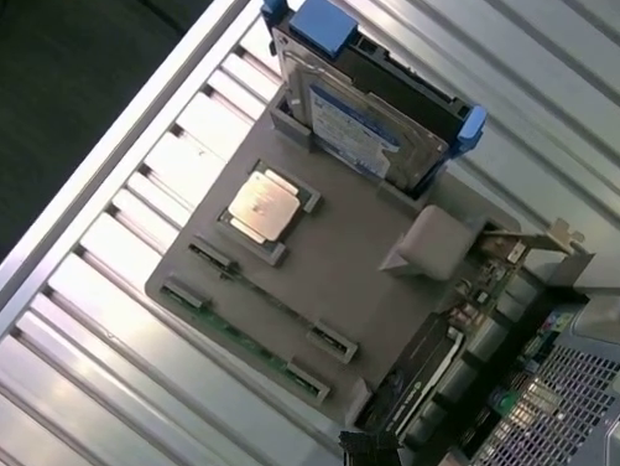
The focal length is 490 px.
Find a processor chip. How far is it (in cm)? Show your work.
Pixel: (265, 206)
Edge pixels: (245, 235), (281, 180)
Apparent size = sqrt((281 - 245)^2 + (235 - 180)^2) = 66 px
Actual size ≈ 4.9 cm
Depth = focal length * actual size / apparent size = 490 * 4.9 / 66 = 36.4 cm
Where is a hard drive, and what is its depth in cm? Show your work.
Pixel: (373, 113)
Edge pixels: (273, 37), (447, 160)
Apparent size = sqrt((447 - 273)^2 + (160 - 37)^2) = 213 px
Actual size ≈ 10.6 cm
Depth = focal length * actual size / apparent size = 490 * 10.6 / 213 = 24.4 cm
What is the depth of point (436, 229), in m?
0.24
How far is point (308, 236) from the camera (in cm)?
37.1
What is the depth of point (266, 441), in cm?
37.4
